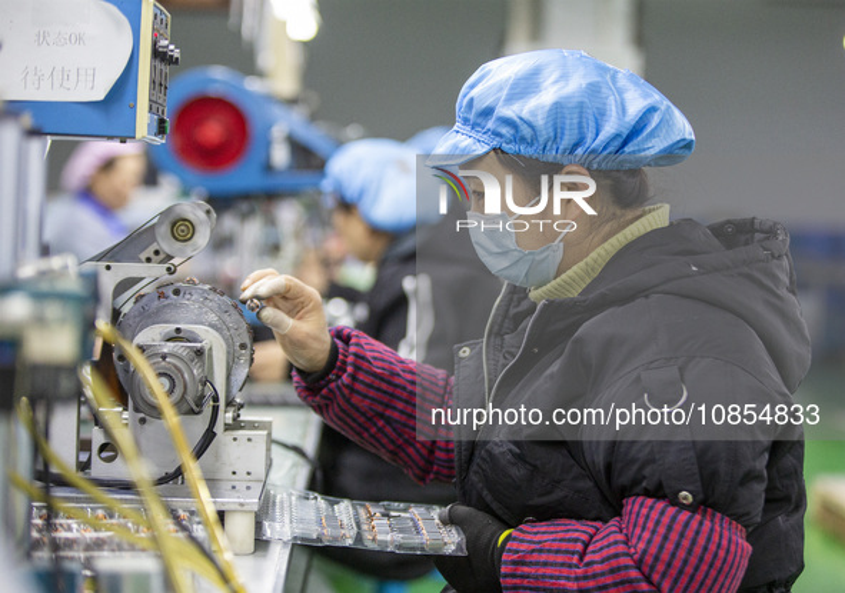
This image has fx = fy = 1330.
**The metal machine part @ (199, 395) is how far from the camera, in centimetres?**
142.7 cm

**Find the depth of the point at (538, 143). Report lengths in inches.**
57.0 in

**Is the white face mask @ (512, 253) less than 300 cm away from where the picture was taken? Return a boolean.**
true

